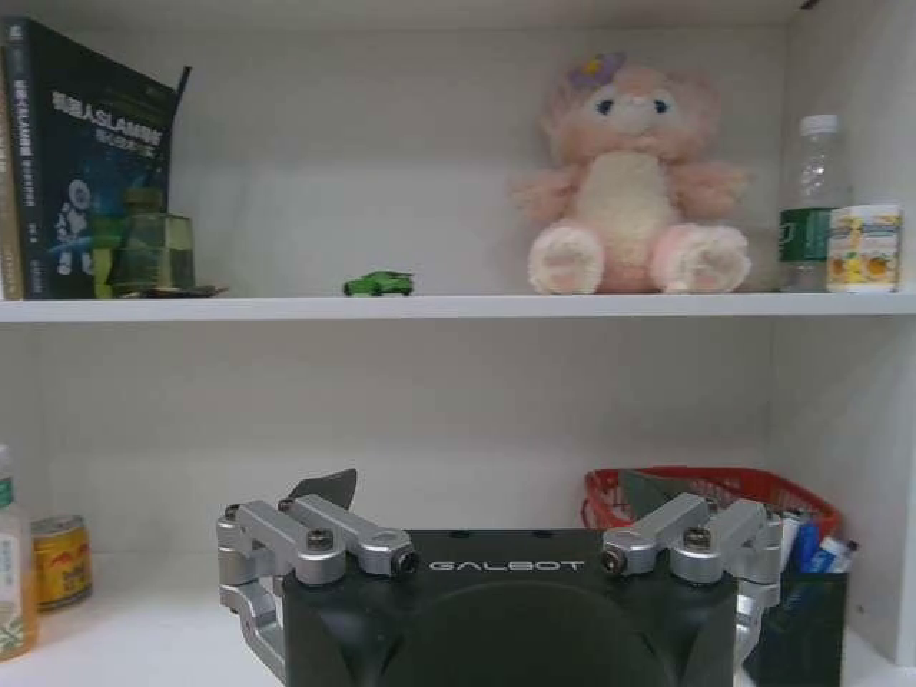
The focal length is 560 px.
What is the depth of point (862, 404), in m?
0.558
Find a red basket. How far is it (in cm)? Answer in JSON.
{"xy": [606, 508], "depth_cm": 61.0}
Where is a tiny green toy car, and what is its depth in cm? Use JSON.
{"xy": [379, 282], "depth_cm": 53.3}
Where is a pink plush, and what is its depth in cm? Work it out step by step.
Location: (627, 129)
Edges: (540, 173), (744, 173)
Size in pixels = 744 − 540 = 204 px
Physical size ≈ 20.7 cm
Depth = focal length × physical size ÷ size in pixels = 560 × 20.7 ÷ 204 = 56.8 cm
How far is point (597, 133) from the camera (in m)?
0.597
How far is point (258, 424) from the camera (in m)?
0.740
